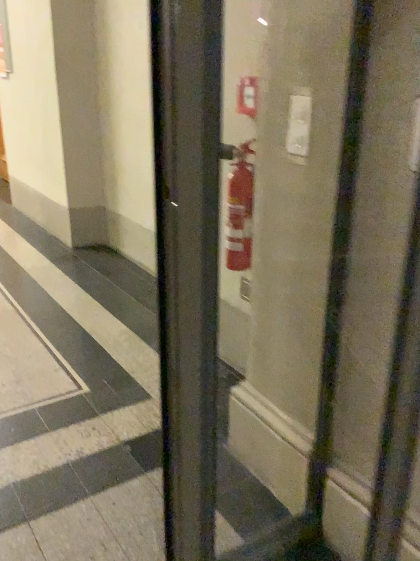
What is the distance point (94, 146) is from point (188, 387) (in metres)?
3.27

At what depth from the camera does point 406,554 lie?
4.42 ft

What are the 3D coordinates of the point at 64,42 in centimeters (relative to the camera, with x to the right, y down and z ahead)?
(-101, -166, 396)

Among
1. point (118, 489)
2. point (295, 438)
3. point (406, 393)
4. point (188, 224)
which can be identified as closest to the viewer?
point (406, 393)

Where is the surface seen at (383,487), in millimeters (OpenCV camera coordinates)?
(304, 363, 1007)

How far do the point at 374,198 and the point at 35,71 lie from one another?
3797 millimetres

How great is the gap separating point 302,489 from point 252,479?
0.92 feet

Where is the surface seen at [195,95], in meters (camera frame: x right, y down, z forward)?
(-0.02, -0.30, 0.91)

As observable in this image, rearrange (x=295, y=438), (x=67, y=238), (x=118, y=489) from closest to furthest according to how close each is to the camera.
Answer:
1. (x=295, y=438)
2. (x=118, y=489)
3. (x=67, y=238)

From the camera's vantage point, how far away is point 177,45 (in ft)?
3.20

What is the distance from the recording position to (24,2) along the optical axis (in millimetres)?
4270

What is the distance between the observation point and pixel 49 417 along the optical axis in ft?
7.38

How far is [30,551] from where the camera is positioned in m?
1.62

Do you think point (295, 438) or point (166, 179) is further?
point (295, 438)

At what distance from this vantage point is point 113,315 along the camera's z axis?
316 centimetres

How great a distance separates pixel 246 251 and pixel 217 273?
132cm

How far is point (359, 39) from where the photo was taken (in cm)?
128

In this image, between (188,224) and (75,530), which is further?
(75,530)

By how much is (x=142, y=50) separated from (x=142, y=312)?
1580 mm

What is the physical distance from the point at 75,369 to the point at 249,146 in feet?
4.18

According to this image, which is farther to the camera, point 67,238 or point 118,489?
point 67,238

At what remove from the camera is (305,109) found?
147 cm

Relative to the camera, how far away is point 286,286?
1679 millimetres
